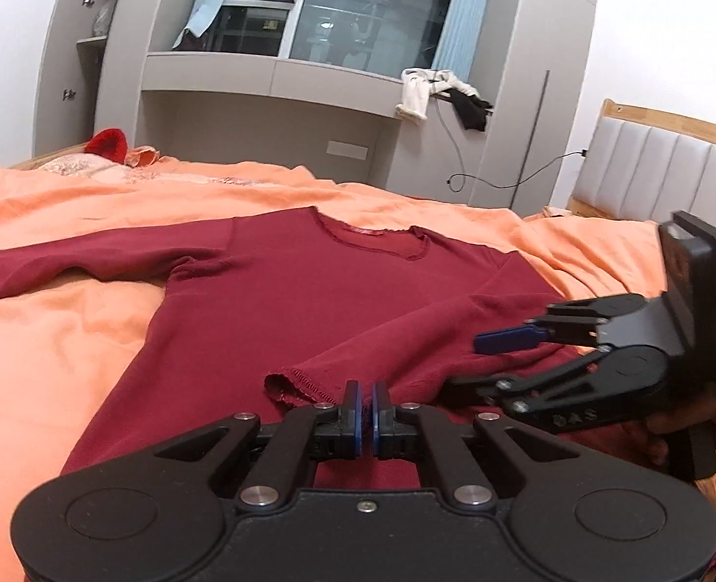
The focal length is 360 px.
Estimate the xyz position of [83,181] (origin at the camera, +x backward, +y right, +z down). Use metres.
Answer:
(-0.474, -0.476, -0.194)

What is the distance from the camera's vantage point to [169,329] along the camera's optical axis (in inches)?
7.65

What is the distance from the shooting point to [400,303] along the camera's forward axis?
336 mm

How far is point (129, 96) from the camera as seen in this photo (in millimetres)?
1375

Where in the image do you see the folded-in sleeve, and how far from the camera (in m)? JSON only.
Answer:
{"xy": [411, 337], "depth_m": 0.249}

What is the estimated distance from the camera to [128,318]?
8.62 inches

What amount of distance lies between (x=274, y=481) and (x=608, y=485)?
6.5cm

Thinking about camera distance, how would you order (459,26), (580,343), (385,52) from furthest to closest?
(385,52) > (459,26) > (580,343)

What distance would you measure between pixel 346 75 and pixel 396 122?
1.202 ft

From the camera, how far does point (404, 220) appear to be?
61.6 cm

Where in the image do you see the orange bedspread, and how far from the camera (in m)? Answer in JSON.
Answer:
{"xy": [61, 337], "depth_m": 0.176}

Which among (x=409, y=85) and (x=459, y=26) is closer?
(x=409, y=85)

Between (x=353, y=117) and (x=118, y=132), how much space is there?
147.3 cm

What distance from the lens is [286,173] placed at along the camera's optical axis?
1.15 meters

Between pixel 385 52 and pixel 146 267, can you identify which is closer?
pixel 146 267

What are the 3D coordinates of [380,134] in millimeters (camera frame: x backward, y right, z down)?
(-2067, 134, -951)

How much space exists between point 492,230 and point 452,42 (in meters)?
1.90

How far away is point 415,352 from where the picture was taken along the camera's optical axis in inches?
9.65

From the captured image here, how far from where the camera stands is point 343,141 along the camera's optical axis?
2.15m
